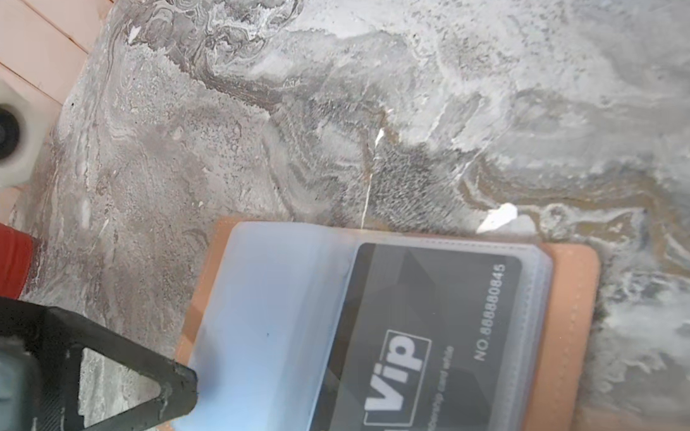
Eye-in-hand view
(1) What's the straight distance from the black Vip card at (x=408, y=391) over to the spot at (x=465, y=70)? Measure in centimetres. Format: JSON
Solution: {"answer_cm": 11.9}
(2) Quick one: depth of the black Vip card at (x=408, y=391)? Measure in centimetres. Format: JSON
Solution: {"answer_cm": 13.4}
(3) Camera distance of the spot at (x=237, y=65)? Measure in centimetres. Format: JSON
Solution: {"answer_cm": 27.9}
